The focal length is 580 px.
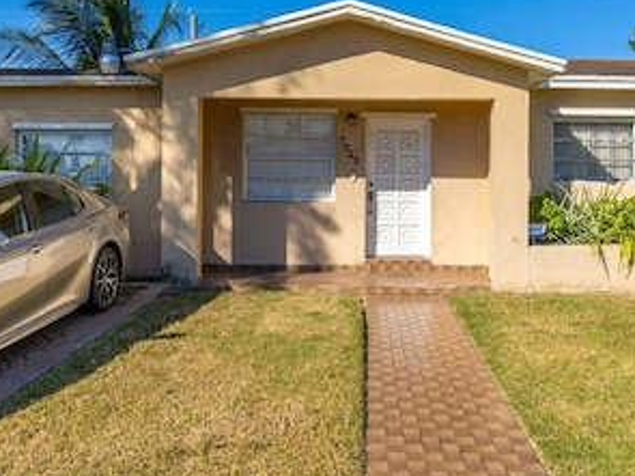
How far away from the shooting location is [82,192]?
701cm

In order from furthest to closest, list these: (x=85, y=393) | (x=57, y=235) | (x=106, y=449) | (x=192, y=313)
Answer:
(x=192, y=313), (x=57, y=235), (x=85, y=393), (x=106, y=449)

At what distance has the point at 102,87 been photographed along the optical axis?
8.99 meters

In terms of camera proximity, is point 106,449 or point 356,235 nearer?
point 106,449

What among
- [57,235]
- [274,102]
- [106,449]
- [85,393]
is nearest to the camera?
[106,449]

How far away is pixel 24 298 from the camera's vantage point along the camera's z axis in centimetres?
560

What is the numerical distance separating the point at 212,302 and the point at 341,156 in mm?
3232

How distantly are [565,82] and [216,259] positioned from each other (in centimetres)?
615

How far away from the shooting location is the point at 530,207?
8763mm

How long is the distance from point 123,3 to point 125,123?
10.5 m

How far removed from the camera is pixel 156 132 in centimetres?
908

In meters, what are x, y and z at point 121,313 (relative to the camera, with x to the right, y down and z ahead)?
(-2.25, 0.82, 7.25)

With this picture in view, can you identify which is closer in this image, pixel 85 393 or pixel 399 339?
pixel 85 393

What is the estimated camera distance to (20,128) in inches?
367

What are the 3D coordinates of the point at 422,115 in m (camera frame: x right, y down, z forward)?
(1.75, -2.04, 9.25)

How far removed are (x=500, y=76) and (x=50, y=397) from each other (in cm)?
630

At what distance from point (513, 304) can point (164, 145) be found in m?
5.11

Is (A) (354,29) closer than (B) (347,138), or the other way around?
(A) (354,29)

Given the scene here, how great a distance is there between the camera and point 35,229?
583cm

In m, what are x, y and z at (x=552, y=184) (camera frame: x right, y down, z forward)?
(3.74, -0.88, 8.91)

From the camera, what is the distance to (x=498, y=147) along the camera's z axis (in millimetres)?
7750

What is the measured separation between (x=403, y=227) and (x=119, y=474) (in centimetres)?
666

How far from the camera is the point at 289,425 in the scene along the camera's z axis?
14.0ft
